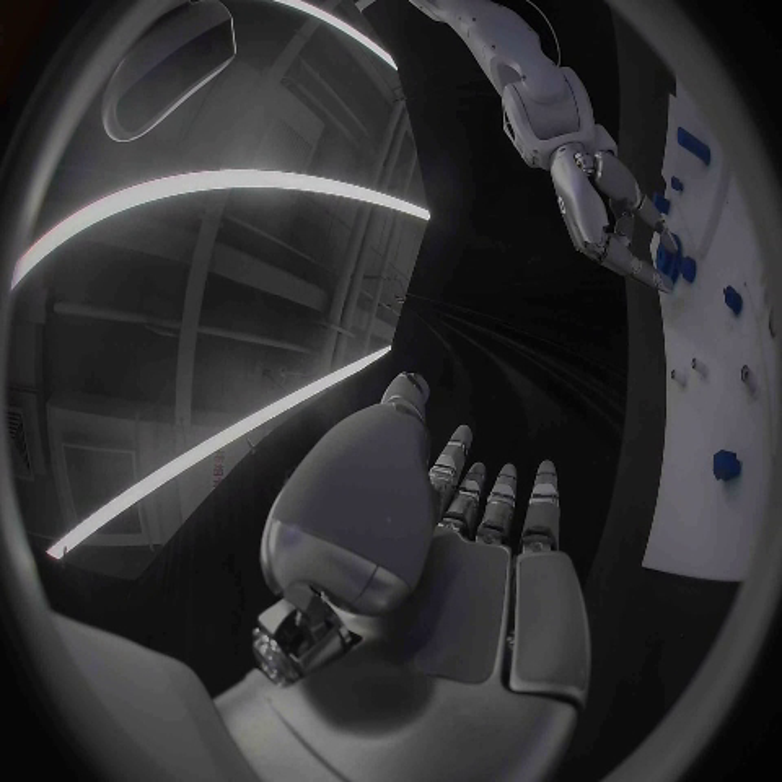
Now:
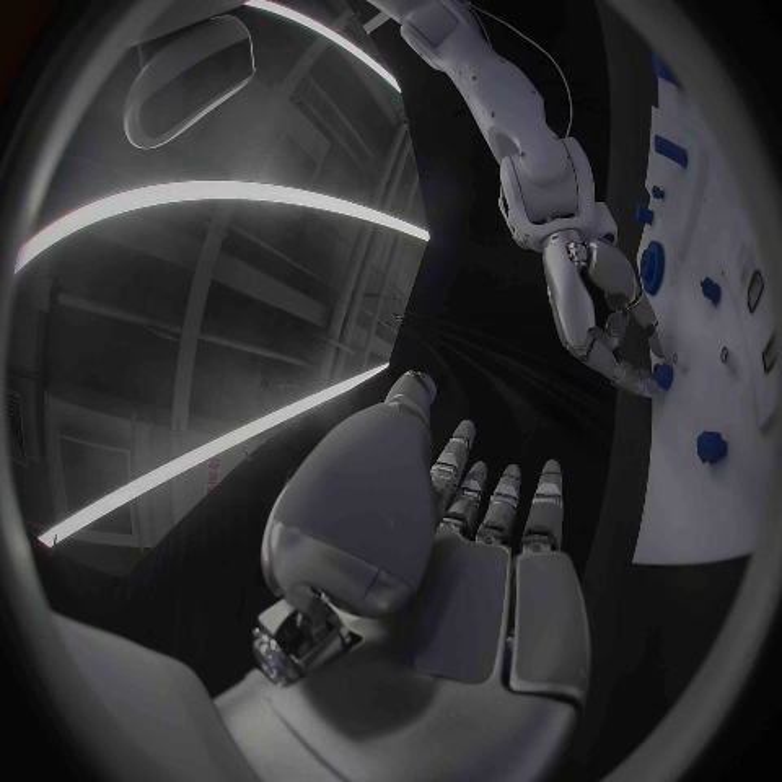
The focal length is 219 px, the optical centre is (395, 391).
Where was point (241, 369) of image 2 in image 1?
[242, 359]
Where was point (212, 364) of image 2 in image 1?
[213, 356]
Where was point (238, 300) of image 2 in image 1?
[236, 290]
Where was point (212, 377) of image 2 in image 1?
[213, 369]
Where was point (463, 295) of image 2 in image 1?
[466, 275]
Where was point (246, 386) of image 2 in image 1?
[248, 377]
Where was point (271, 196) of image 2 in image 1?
[265, 182]
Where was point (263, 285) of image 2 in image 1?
[260, 274]
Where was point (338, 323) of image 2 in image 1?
[338, 307]
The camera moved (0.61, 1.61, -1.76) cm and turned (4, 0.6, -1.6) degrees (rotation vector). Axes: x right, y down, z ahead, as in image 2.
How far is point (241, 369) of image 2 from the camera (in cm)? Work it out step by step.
Same point in image 1: (242, 359)
Lens distortion: too large to triangulate
Depth by eye: about 209.9 cm
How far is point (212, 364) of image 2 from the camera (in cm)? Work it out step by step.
Same point in image 1: (213, 356)
Lens distortion: too large to triangulate
Depth by eye: about 181.2 cm
